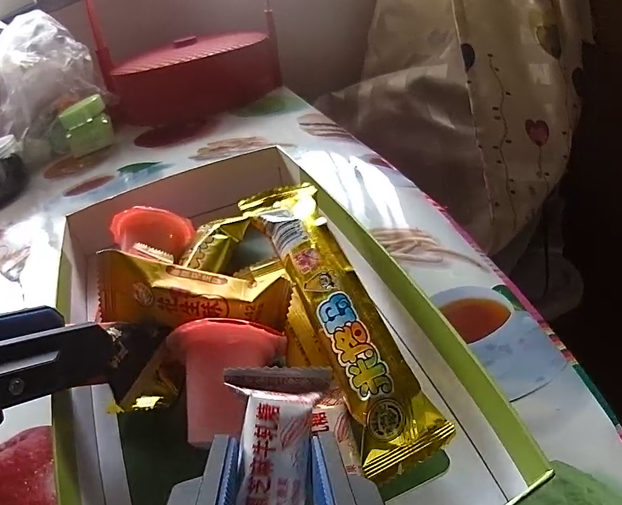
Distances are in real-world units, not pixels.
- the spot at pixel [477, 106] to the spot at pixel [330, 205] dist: 0.451 m.
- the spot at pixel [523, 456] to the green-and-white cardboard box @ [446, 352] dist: 0.049 m.
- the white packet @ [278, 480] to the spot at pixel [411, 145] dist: 0.584 m.
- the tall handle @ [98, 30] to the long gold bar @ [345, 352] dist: 0.556 m.
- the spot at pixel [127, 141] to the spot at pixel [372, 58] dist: 0.462 m.
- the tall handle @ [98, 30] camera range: 0.458 m.
